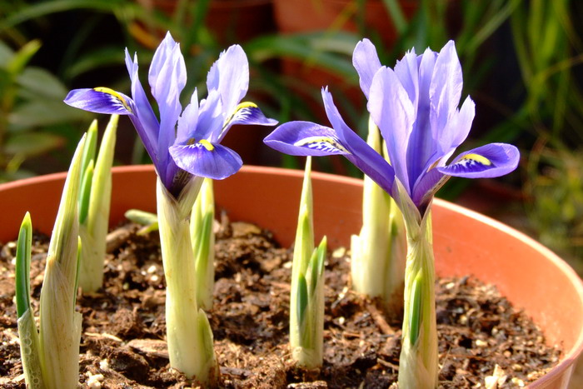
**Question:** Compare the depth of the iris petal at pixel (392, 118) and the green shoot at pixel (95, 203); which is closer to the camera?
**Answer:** The iris petal is the nearer one.

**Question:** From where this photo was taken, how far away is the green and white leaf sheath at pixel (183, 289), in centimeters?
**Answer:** Its depth is about 31.5 cm.

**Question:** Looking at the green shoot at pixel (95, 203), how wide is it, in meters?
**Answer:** The green shoot at pixel (95, 203): about 0.010 m.

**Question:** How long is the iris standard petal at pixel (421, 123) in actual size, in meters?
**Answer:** Somewhere around 0.040 m.

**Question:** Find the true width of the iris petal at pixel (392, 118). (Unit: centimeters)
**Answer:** About 1.1 cm across.

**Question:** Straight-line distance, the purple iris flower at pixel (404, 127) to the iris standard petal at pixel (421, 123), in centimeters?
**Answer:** About 0.9 cm apart.

